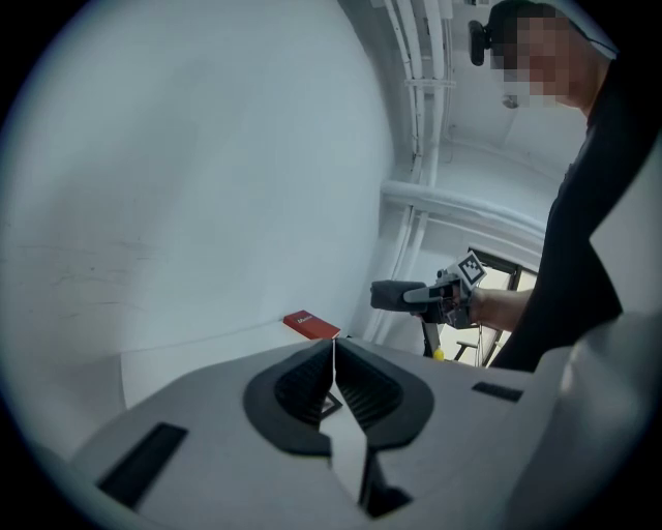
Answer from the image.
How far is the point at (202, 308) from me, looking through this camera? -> 0.40 m
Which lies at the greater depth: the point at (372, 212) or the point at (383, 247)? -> the point at (383, 247)
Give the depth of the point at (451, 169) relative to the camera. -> 1.47 m
